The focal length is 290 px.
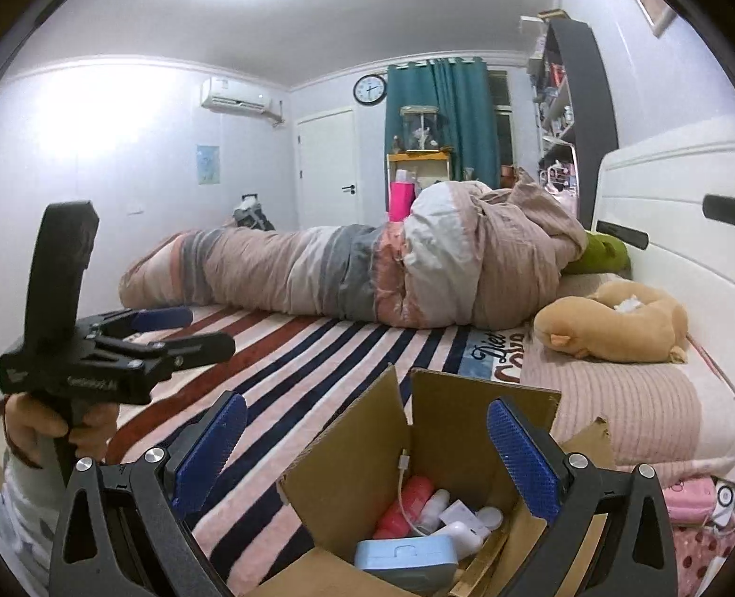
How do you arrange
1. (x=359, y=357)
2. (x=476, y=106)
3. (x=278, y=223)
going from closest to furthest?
(x=359, y=357), (x=476, y=106), (x=278, y=223)

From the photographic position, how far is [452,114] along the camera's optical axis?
2.396 m

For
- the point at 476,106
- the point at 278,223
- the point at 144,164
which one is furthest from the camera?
the point at 278,223

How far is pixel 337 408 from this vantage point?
444 mm

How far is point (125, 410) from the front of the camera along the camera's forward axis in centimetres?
38.0

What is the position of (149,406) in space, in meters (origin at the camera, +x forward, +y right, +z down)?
(0.404, -0.411, 0.198)

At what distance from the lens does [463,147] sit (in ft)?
8.161

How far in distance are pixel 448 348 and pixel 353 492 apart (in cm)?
47.1

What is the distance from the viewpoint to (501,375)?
0.495m

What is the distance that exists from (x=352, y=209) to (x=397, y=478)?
330.0 cm

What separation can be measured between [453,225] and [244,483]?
59.7cm

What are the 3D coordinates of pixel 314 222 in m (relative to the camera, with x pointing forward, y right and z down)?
(3.560, -0.665, -0.971)

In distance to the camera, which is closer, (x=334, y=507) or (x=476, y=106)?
(x=334, y=507)

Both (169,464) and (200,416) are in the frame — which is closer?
(169,464)

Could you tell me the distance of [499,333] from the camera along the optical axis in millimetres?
666

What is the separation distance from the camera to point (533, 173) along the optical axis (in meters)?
2.353

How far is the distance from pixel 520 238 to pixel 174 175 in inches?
105.73

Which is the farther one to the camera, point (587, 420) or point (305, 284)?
point (305, 284)

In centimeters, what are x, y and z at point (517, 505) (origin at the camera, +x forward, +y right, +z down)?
(20.1, 14.9, 19.9)

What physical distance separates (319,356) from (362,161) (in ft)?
9.789

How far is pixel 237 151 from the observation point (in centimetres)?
259.0

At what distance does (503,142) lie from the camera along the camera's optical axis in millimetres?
2407

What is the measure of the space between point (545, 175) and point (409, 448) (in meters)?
2.327
